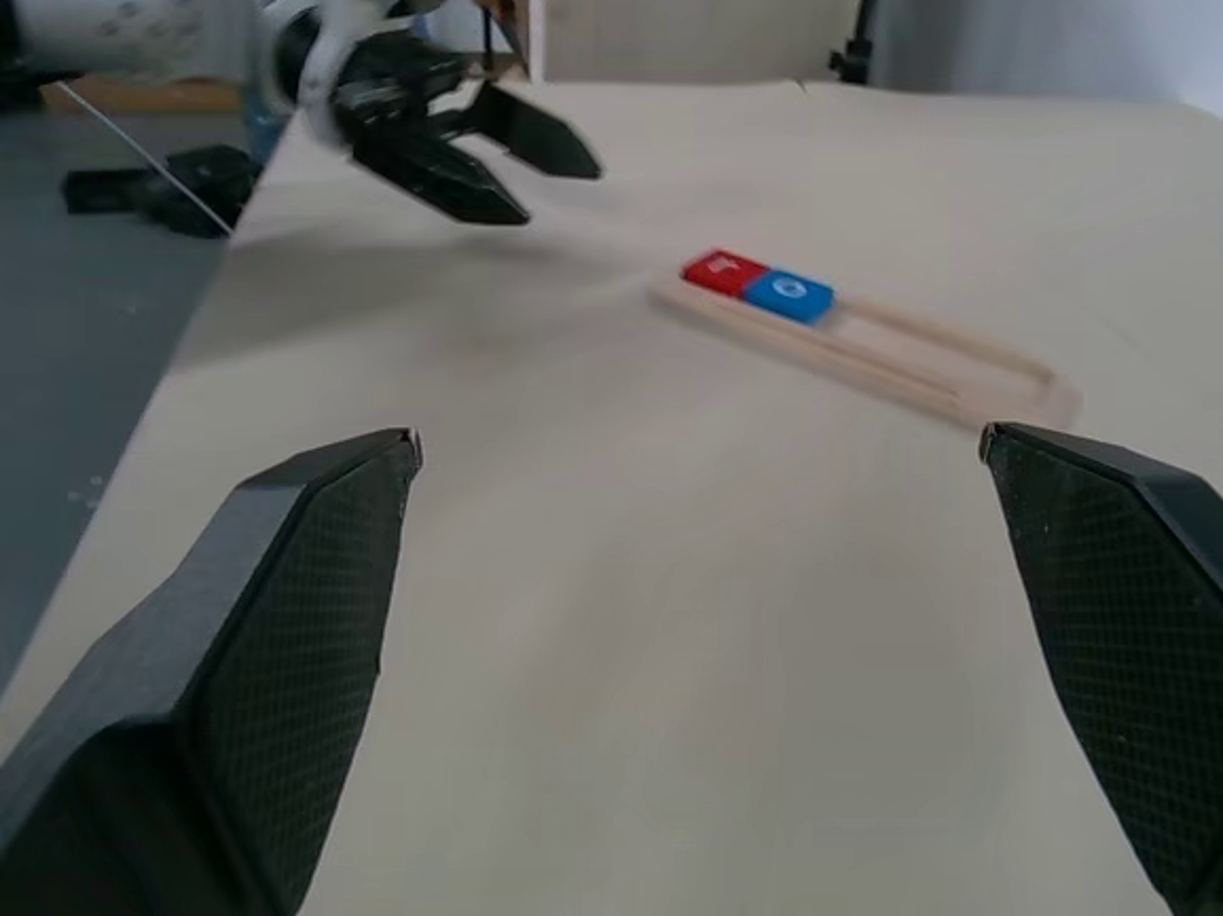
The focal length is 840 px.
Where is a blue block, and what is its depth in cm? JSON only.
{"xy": [783, 292], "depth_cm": 37.8}
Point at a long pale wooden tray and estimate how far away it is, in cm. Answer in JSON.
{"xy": [957, 375], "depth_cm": 34.6}
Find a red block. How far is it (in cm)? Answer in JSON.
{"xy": [726, 271], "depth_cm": 39.4}
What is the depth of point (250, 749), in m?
0.061
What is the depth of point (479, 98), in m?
0.410
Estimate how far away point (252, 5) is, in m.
0.367
